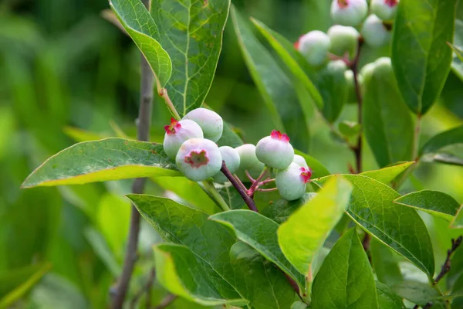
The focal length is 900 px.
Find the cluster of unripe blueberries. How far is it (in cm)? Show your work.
Pixel: (238, 159)
Edge pixels: (164, 136), (309, 176)
Size in the image = √((309 - 164)² + (176 - 136)²) = 150 px
Real size ≈ 3.6 cm
Depth = focal length × real size / size in the image = 900 × 3.6 / 150 = 21.6 cm
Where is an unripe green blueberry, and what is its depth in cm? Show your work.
Pixel: (199, 159)
Edge pixels: (175, 157), (221, 161)
Size in the image = √((221 - 175)² + (161 - 157)²) = 46 px
Real size ≈ 1.1 cm
Depth = focal length × real size / size in the image = 900 × 1.1 / 46 = 21.5 cm
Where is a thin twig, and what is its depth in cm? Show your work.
Pixel: (447, 259)
Edge pixels: (435, 284), (460, 236)
Size in the image = √((460 - 435)² + (284 - 236)²) = 54 px
Real size ≈ 1.4 cm
Depth = focal length × real size / size in the image = 900 × 1.4 / 54 = 23.3 cm
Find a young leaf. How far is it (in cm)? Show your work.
Pixel: (103, 163)
Edge pixels: (25, 180), (167, 157)
Size in the image = √((167 - 25)² + (180 - 157)²) = 144 px
Real size ≈ 3.3 cm
Depth = focal length × real size / size in the image = 900 × 3.3 / 144 = 20.6 cm
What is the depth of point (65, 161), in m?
0.202
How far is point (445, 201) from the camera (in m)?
0.222
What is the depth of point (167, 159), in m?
0.215
